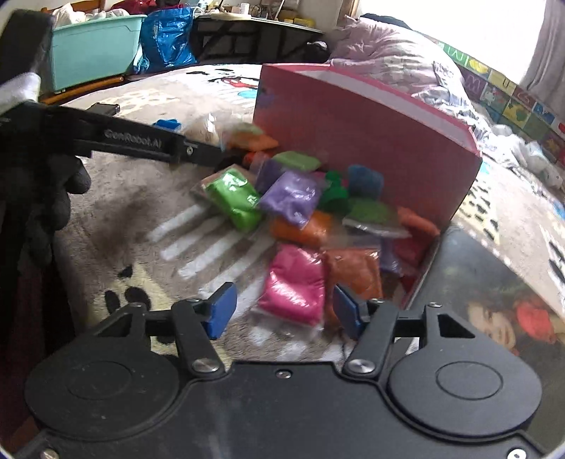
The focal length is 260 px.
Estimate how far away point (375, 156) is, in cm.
25.4
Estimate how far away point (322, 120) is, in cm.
26.8
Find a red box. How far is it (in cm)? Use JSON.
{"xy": [344, 118], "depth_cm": 25.3}
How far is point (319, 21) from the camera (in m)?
1.484
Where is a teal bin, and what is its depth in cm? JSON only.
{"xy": [99, 54], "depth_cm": 70.6}
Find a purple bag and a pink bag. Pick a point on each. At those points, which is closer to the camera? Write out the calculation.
Purple bag: at (293, 196), depth ≈ 21.2 cm
Pink bag: at (293, 295), depth ≈ 16.8 cm
Depths: 16.8 < 21.2
Closer: pink bag
